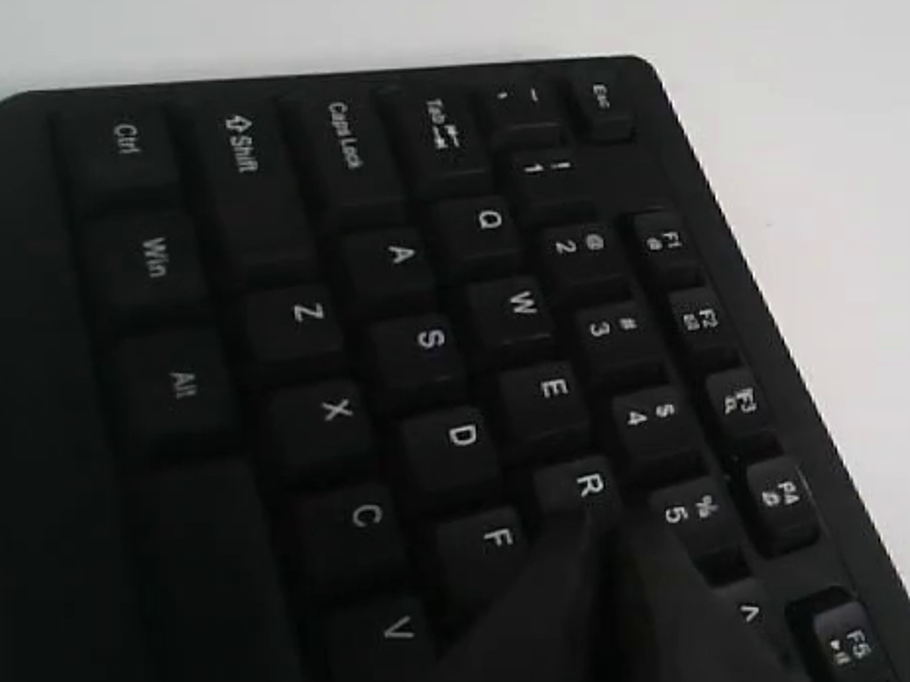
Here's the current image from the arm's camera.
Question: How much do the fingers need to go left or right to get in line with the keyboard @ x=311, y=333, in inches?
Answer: left by 1.9in

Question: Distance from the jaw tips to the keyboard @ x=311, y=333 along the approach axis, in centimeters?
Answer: 5.7cm

